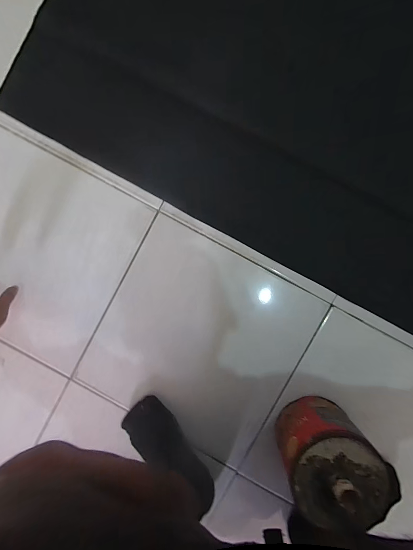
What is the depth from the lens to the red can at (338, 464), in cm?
48.1
